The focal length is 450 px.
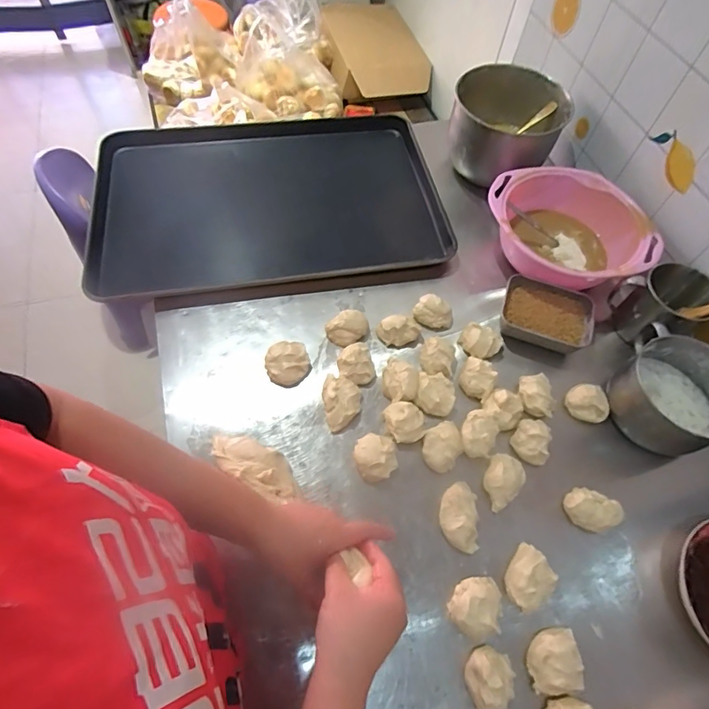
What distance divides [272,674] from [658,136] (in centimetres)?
92.2

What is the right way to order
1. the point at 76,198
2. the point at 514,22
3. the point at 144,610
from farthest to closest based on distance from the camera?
the point at 76,198 → the point at 514,22 → the point at 144,610

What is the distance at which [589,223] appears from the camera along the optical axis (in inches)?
31.33

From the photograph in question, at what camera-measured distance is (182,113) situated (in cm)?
121.3

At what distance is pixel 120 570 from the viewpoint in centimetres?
24.0

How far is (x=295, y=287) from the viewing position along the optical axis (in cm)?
74.4

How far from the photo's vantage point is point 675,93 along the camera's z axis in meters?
0.665

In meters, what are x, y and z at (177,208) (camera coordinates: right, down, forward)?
(-0.352, -0.290, 0.890)

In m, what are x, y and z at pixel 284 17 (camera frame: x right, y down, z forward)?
(-0.216, -1.045, 1.391)

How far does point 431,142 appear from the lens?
3.240 ft

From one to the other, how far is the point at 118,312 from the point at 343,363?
121.7cm

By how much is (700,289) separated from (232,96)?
3.638ft

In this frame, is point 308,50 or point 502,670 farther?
point 308,50

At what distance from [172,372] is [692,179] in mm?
816

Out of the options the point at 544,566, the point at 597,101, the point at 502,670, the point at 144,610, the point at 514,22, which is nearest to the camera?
the point at 144,610

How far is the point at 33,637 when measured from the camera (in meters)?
0.180

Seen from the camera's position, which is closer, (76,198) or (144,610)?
(144,610)

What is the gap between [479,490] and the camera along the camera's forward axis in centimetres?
58.5

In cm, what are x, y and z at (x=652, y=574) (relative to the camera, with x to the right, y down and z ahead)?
(40.7, 30.1, 61.2)

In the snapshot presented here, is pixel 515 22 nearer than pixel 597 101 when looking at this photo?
No

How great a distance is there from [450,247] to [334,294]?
216 millimetres

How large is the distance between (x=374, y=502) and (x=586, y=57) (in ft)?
2.793

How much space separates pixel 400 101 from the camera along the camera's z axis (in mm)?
1408
